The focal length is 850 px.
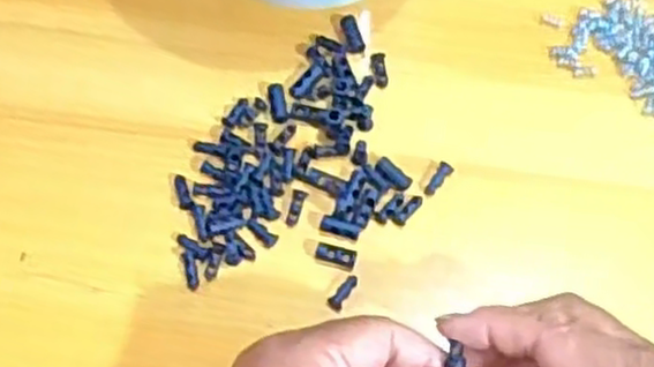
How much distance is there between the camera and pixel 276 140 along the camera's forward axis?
40.8cm

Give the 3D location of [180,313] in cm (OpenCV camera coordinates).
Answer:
(-6.5, 5.8, 37.5)

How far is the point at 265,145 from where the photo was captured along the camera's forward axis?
40.5 centimetres

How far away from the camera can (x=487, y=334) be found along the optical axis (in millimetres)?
317

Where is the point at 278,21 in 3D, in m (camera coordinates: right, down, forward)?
(-0.024, -0.081, 0.437)

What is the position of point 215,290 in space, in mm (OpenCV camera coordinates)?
(-50, 48, 380)

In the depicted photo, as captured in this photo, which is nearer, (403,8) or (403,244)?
(403,244)

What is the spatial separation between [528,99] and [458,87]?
0.115ft

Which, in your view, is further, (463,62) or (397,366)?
(463,62)

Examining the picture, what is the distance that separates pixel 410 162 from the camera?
402 mm

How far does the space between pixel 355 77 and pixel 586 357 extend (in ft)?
0.607

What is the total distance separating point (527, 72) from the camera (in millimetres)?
425

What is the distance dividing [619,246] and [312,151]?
15.3cm

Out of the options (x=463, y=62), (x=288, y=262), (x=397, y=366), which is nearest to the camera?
(x=397, y=366)

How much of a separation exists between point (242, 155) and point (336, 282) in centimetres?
7.5

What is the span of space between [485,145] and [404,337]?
122mm

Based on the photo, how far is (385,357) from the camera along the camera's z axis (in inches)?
12.68

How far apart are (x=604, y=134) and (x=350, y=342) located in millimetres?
180

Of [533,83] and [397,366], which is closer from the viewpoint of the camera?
[397,366]

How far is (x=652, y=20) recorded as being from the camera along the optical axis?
432 millimetres

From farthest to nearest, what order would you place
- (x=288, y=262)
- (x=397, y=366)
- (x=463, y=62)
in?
(x=463, y=62), (x=288, y=262), (x=397, y=366)

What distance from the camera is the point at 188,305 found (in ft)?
1.236

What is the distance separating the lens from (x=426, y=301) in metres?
0.382
